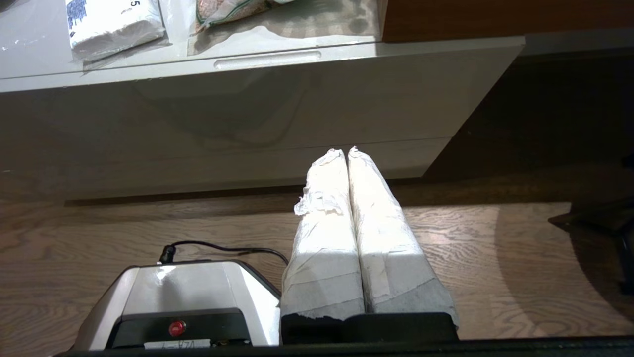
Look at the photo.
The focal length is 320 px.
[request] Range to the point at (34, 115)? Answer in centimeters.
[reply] 42.3
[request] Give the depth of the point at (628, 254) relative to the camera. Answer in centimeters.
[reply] 84.0
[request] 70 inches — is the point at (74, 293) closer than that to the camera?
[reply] Yes
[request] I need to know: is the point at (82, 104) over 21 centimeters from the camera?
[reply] Yes
